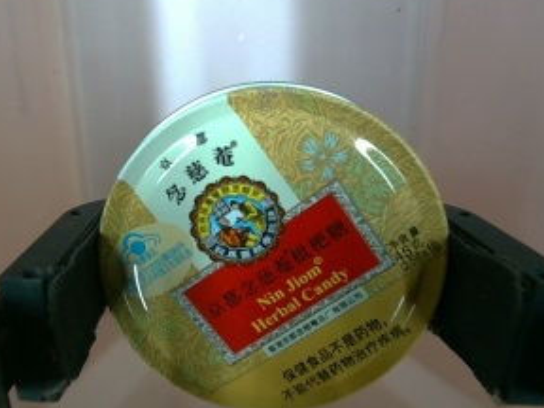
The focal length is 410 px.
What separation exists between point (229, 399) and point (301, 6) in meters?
0.144

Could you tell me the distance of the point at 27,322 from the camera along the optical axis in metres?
0.059

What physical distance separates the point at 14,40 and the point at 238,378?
0.516 ft

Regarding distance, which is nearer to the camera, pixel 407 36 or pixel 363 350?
pixel 363 350

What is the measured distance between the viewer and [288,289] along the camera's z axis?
2.89 inches

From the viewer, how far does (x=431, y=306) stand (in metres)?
0.078

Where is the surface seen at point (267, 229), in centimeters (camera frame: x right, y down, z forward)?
(-0.1, 0.4, 7.1)

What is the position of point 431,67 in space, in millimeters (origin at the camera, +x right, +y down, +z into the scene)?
(64, -55, 172)

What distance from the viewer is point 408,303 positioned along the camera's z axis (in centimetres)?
7.7

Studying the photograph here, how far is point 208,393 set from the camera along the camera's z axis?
0.253ft

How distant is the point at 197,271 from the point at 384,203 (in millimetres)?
34

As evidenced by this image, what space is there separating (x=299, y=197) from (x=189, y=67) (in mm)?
115

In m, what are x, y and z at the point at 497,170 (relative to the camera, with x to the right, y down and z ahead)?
(0.097, -0.014, 0.189)

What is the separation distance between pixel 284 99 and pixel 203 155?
16 mm

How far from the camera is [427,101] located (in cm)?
17.6

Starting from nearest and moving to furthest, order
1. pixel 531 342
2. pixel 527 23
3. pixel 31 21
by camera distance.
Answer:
pixel 531 342
pixel 31 21
pixel 527 23

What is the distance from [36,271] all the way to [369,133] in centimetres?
5.7

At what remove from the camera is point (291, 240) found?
0.071 meters

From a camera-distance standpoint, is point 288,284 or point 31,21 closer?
point 288,284

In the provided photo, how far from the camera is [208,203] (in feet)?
0.226

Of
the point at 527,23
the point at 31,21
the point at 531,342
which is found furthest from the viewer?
the point at 527,23

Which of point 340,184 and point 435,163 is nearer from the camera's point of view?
point 340,184

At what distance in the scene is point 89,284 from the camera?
73mm
